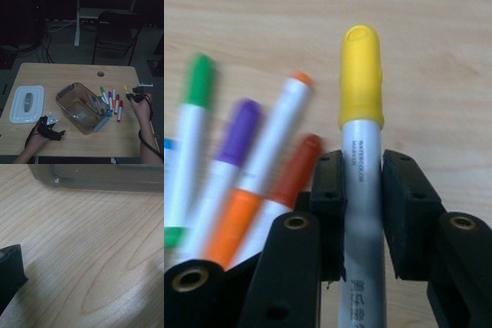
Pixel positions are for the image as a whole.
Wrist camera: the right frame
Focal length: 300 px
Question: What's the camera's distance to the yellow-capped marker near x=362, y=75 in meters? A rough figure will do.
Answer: 0.12

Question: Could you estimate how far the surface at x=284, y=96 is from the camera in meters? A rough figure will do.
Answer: 0.19

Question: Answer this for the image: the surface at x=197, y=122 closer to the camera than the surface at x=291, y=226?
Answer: No.

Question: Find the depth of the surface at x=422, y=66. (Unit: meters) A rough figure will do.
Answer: 0.21

